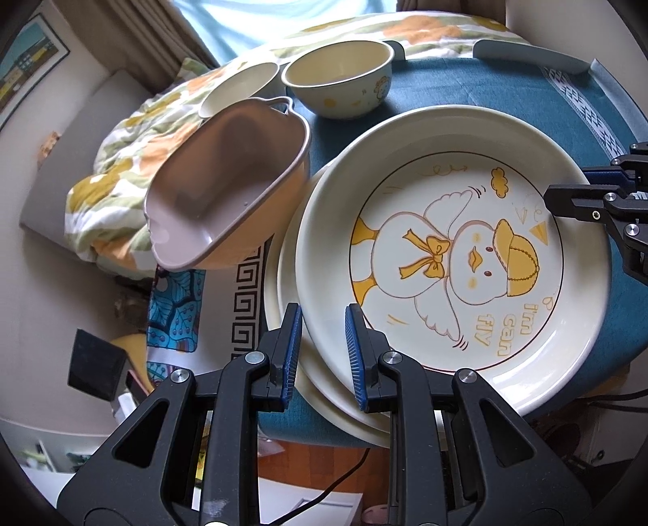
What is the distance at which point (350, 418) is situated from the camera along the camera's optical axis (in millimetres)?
97

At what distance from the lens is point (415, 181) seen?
0.479 ft

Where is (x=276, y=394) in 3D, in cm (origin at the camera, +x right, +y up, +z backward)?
(-1.4, -4.5, -6.5)

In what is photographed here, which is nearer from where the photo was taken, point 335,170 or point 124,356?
point 335,170

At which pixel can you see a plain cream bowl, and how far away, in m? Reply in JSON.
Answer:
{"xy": [239, 89], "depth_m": 0.269}

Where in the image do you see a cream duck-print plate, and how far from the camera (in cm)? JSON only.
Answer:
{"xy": [454, 251], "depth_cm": 12.5}

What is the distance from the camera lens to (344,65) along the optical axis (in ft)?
0.743

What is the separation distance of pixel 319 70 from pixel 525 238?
256 millimetres

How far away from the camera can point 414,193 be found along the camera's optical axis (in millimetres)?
145

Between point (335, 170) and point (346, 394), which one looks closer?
point (346, 394)

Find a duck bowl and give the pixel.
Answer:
(340, 77)

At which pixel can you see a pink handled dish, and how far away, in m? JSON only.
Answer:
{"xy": [227, 182], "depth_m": 0.237}

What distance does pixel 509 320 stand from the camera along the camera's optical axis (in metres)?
0.100

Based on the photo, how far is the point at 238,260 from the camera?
0.174 meters

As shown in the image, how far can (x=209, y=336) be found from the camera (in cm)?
17.9

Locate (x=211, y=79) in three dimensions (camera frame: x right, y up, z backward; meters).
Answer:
(-0.496, 0.749, -0.834)

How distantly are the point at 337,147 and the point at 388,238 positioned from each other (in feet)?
0.386

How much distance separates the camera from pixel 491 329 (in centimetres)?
10.2

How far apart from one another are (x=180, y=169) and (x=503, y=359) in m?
0.294

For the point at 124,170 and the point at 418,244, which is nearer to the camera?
the point at 418,244

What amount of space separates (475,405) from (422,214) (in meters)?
0.111
